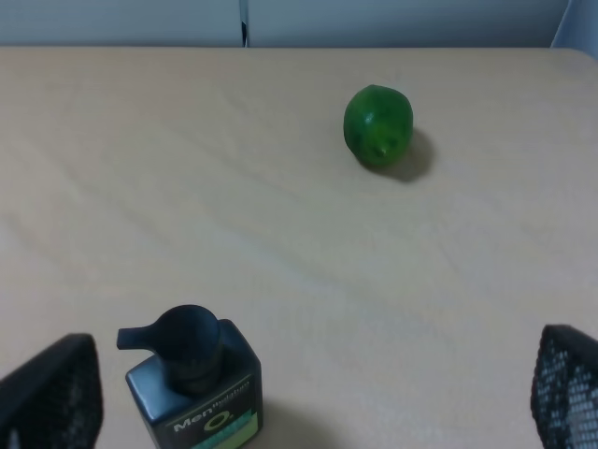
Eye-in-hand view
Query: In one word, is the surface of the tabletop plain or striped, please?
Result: Plain
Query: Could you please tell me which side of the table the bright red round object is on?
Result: It's green, on the far side.
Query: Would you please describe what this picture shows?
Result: A green, rounded object and a dark bottle with a black cap and printed lettering stand on a pale tabletop, with dark gripper fingers at the lower edges.
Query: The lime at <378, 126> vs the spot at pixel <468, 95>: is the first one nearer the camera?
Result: Yes
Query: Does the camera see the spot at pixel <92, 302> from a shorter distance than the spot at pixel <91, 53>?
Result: Yes
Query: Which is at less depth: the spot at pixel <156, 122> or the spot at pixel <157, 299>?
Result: the spot at pixel <157, 299>
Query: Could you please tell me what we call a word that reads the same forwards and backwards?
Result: A palindrome
